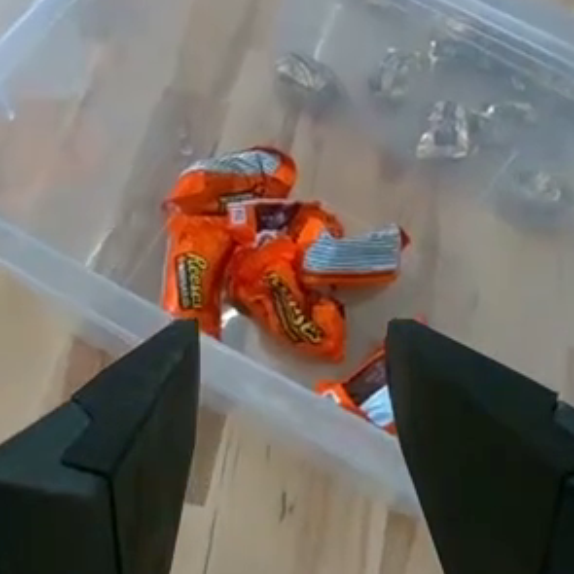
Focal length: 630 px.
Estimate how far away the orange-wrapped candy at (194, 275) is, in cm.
32.6
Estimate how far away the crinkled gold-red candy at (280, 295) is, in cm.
32.4
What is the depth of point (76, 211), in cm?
35.0
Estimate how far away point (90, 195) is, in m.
0.356
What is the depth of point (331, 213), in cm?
37.6
